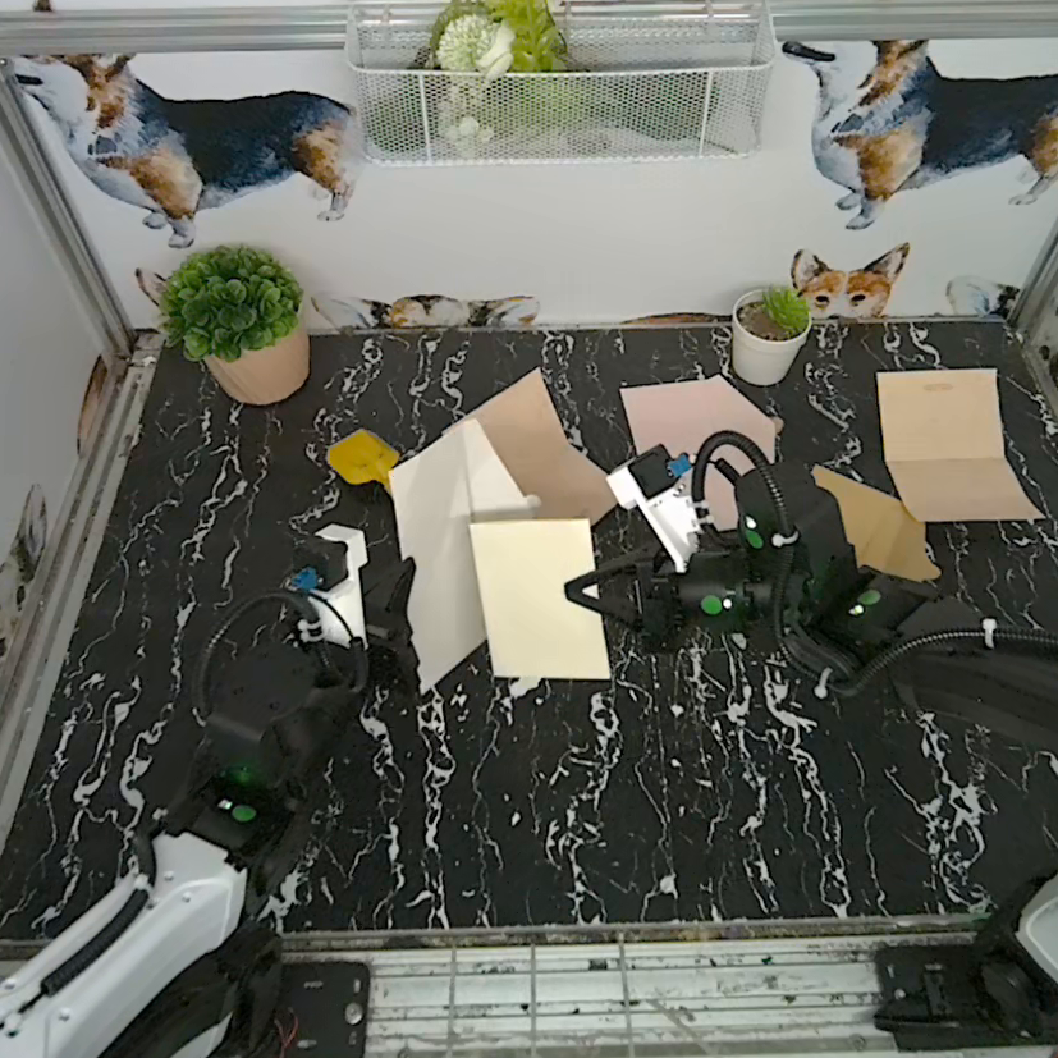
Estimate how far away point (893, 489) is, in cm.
107.8
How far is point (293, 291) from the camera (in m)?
1.084
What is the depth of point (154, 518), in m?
1.063
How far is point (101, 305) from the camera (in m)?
1.195
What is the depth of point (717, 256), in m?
1.214
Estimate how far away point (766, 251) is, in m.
1.201
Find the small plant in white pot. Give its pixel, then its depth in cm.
(770, 324), 113.1 cm
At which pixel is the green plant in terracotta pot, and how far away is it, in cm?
(234, 311), 103.6 cm
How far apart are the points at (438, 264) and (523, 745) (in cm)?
60.7
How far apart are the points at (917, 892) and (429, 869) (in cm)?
41.8
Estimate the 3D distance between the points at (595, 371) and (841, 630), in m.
0.605
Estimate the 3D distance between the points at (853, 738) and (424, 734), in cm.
40.5
